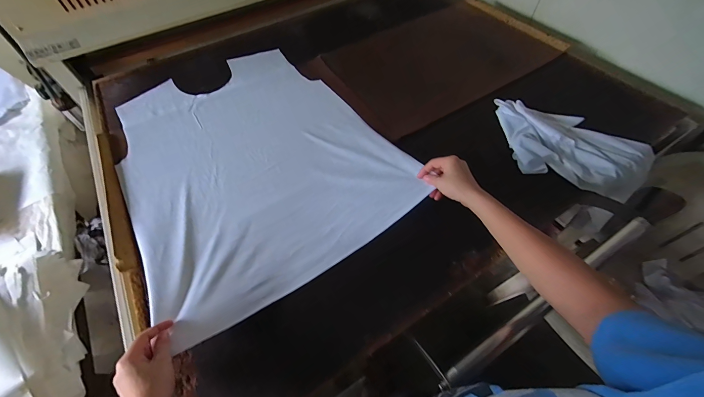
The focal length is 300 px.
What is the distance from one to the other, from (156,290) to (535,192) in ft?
2.551

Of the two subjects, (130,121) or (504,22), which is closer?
(130,121)

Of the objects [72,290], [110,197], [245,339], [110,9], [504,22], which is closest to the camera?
[245,339]

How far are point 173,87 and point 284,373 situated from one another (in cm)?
81.2

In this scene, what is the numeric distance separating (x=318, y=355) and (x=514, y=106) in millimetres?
701

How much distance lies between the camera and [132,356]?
1.265ft

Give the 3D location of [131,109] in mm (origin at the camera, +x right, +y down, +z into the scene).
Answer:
(-592, -238, 803)

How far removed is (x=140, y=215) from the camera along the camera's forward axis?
60.8cm

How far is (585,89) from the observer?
0.871 metres

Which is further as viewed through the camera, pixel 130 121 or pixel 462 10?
pixel 462 10

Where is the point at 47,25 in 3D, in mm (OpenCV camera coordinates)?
(-785, -445, 771)

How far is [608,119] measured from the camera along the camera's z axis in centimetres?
88.3

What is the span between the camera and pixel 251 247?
55.8 centimetres

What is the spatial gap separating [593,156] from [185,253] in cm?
85.3

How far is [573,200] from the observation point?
0.632m

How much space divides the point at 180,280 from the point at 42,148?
3.302 ft

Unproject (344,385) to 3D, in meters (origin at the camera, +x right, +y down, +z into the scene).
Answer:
(-0.013, 0.312, 0.501)

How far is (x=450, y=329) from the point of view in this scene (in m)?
0.956

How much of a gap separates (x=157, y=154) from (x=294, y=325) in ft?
1.697

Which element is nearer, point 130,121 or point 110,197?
point 110,197

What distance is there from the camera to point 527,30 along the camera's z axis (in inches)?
36.76

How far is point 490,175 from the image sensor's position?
0.741 meters

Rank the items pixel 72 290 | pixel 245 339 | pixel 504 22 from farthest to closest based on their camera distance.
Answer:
pixel 504 22
pixel 72 290
pixel 245 339
